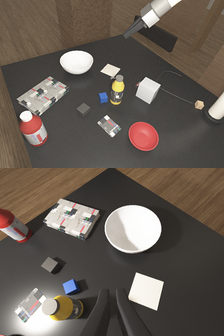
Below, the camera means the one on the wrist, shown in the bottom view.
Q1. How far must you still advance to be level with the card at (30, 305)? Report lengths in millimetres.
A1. 217

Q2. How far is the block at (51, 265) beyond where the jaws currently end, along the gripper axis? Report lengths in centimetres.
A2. 27.0

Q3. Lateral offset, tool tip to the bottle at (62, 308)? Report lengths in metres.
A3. left 0.099

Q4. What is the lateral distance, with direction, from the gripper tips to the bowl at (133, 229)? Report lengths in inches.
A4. right 3.1

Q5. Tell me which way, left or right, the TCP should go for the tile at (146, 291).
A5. right

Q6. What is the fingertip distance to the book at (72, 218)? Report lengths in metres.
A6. 0.412

